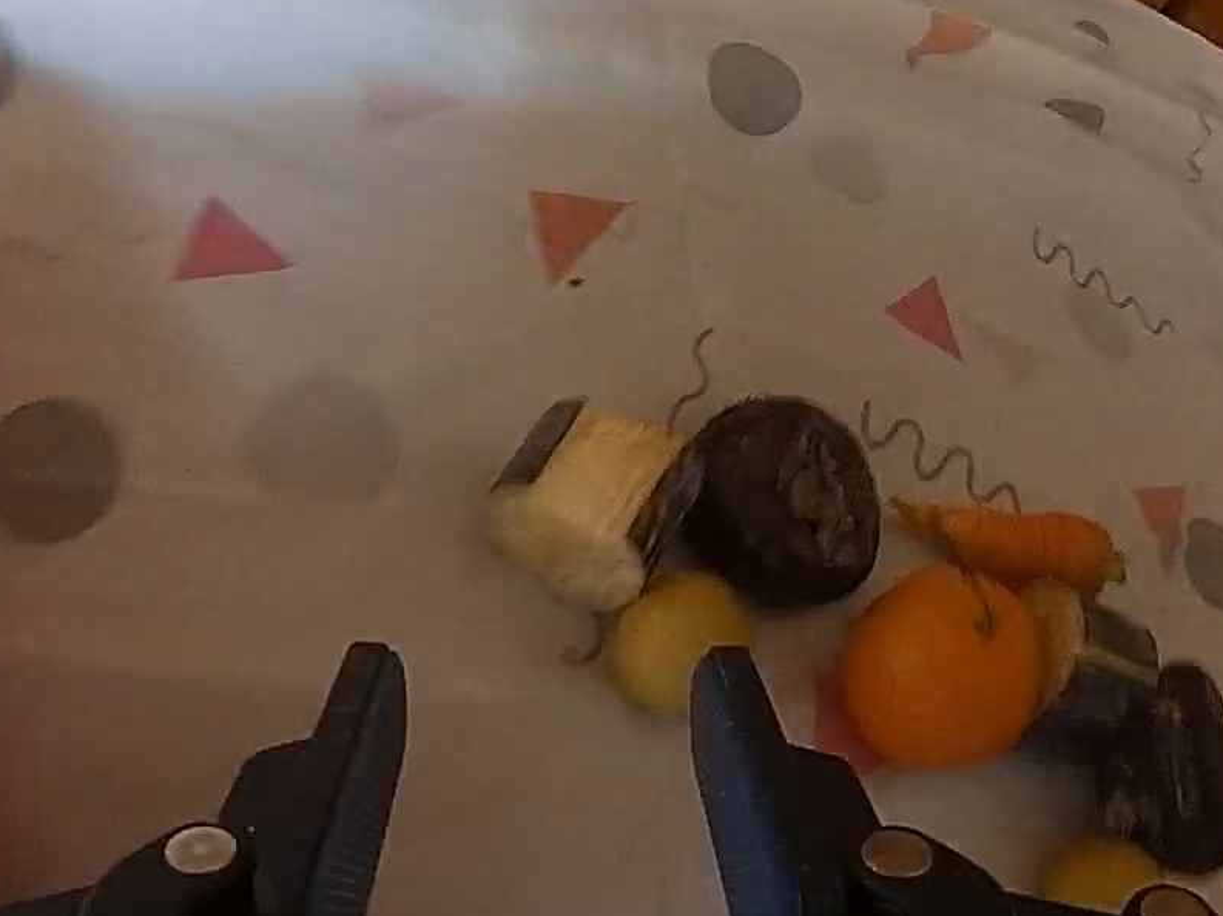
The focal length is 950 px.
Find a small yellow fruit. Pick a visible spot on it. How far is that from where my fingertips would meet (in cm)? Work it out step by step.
Where the fingertips would meet: at (543, 667), depth ≈ 13.1 cm
Small yellow fruit: at (673, 639), depth ≈ 15.9 cm
Ahead = object depth - fingertip depth = 15.9 - 13.1 = 2.8 cm
Right of the fingertips ≈ 2.2 cm
Down from the fingertips ≈ 0.3 cm
Distance = √(ahead² + right² + down²) = √(2.8² + 2.2² + 0.3²) = 3.6 cm
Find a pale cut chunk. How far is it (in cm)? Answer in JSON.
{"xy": [577, 512], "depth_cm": 16.0}
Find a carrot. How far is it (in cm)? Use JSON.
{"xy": [1024, 538], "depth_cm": 20.1}
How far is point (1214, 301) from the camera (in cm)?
28.1
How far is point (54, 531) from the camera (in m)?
0.157
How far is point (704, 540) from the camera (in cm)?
18.0
